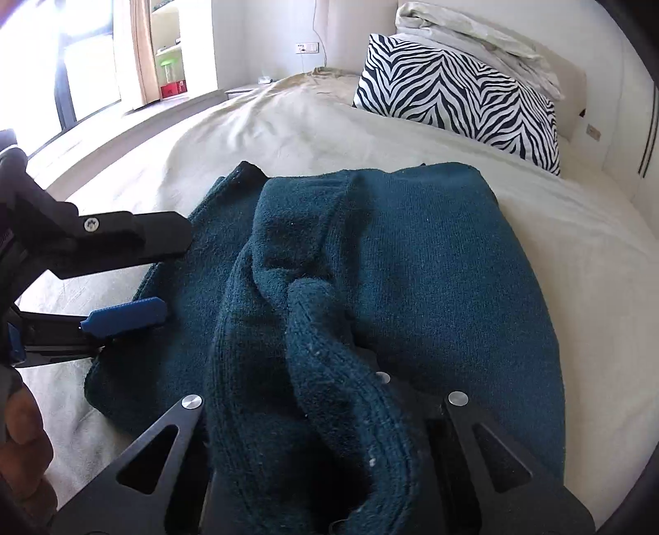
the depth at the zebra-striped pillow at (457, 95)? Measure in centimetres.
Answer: 41.2 centimetres.
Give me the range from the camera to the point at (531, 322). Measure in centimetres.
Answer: 10.6 centimetres.
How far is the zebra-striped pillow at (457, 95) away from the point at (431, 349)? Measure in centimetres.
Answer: 57.7 centimetres.
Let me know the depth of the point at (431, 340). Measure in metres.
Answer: 0.110 metres.
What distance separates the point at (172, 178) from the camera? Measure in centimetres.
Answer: 25.8 centimetres.
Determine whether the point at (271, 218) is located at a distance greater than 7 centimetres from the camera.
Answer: Yes.
